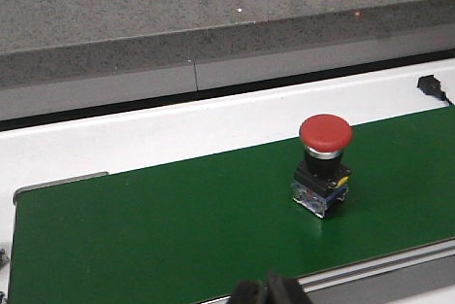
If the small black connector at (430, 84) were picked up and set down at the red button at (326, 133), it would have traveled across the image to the left.
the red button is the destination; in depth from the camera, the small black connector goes closer
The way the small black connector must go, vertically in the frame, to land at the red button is down.
